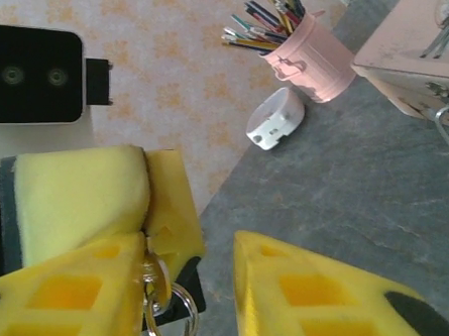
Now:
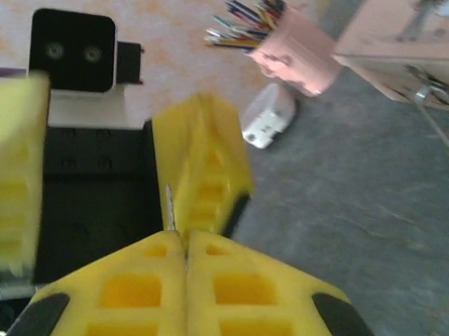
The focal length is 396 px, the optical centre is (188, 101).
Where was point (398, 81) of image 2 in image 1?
[415, 96]
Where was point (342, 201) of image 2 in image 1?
[347, 209]
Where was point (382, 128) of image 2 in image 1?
[393, 141]
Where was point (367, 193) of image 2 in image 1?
[374, 203]
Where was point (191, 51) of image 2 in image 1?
[203, 48]
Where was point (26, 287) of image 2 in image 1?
moved
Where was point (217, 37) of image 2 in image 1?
[233, 37]
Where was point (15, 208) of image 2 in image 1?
moved
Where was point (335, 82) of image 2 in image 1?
[347, 91]
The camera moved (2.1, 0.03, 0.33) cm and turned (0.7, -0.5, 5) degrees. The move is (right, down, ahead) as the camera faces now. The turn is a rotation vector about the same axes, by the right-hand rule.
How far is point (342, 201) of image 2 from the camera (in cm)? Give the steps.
Match in image 1: (347, 209)
Lens distortion: small
With the camera's turn undone = (347, 209) rotated by (-0.7, 0.5, -5) degrees = (361, 200)
Parallax in x = 361 - 342 = 19 px
Pixels from centre = 361 - 188 = 173 px
Depth = (focal length * move right - pixels from centre * move ahead) / parallax = (396 * 2.1 - 173 * 0.33) / 19 = (831.6 - 57.09) / 19 = 774.51 / 19 = 40.8 cm
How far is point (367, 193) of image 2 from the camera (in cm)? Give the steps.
Match in image 1: (374, 203)
Lens distortion: small
With the camera's turn undone = (374, 203) rotated by (-0.7, 0.5, -5) degrees = (387, 192)
Parallax in x = 387 - 367 = 20 px
Pixels from centre = 387 - 188 = 199 px
Depth = (focal length * move right - pixels from centre * move ahead) / parallax = (396 * 2.1 - 199 * 0.33) / 20 = (831.6 - 65.67) / 20 = 765.93 / 20 = 38.3 cm
